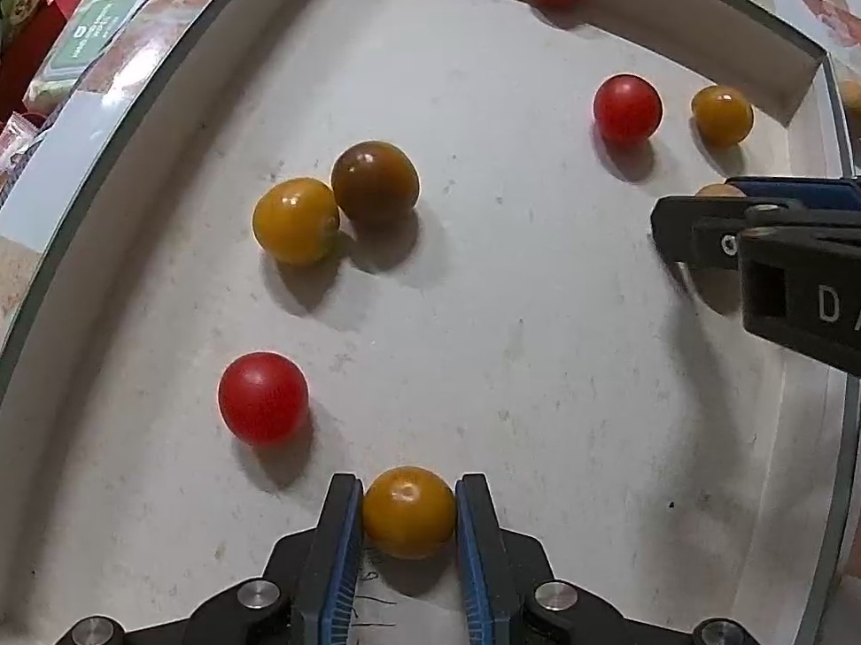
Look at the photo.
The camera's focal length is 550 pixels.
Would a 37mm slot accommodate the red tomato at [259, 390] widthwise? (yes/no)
yes

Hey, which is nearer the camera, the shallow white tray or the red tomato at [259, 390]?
red tomato

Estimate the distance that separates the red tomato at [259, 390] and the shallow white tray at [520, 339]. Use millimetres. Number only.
68

